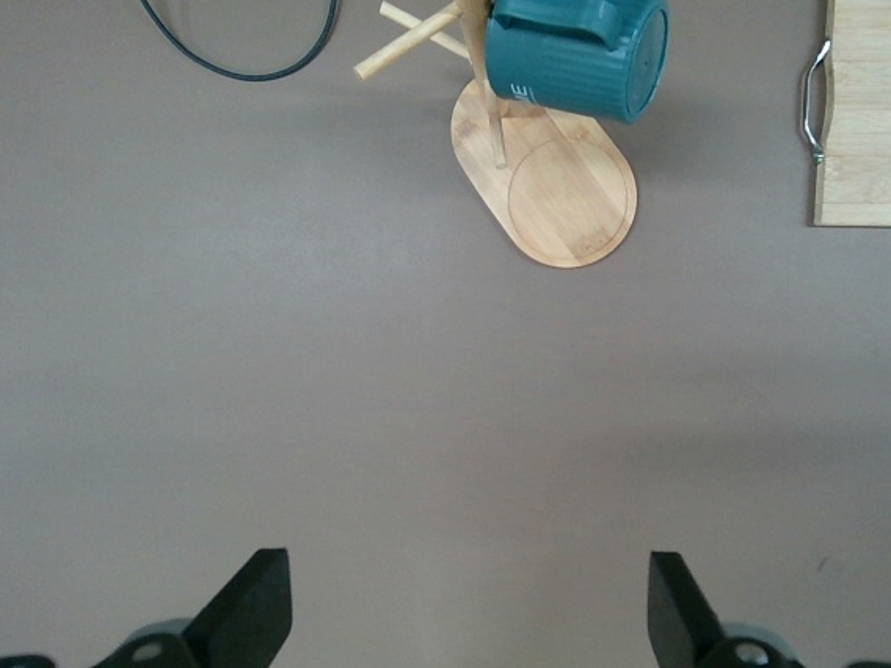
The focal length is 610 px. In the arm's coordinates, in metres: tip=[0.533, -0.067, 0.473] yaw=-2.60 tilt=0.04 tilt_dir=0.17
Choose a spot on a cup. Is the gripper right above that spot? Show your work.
Cup: pixel (576, 46)
Going straight down, the gripper lands at: (516, 384)
Gap right in the image ≈ 0.047 m
Gap up in the image ≈ 0.230 m
Image right, in the arm's axes = (cos(yaw), sin(yaw)) = (cos(-2.60), sin(-2.60)) = (-0.857, -0.516)
Image up, in the arm's axes = (-sin(yaw), cos(yaw)) = (0.516, -0.857)
Move = gap right · image right + gap up · image up = 0.047 · (-0.857, -0.516) + 0.230 · (0.516, -0.857) = (0.078, -0.221) m
Goal = tip + move = (0.533, -0.067) + (0.078, -0.221) = (0.611, -0.288) m
Length of the move = √(0.078² + (-0.221)²) = 0.234 m
Lined up (within 0.02 m)? 0.234 ≥ 0.02, so no
